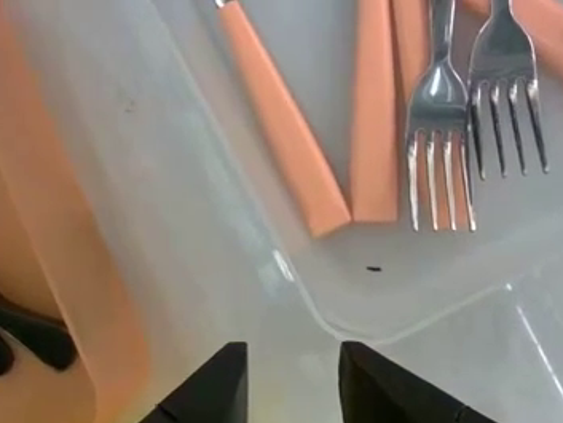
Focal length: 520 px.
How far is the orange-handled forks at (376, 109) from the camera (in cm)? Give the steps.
True size: about 1.8 cm
Edge pixels: (353, 109), (396, 109)
Size in the image = 396 - 353 = 43 px
Depth = focal length * true size / size in the image = 520 * 1.8 / 43 = 21.8 cm
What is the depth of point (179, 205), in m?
0.244
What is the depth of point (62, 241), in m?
0.258
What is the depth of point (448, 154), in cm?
21.2
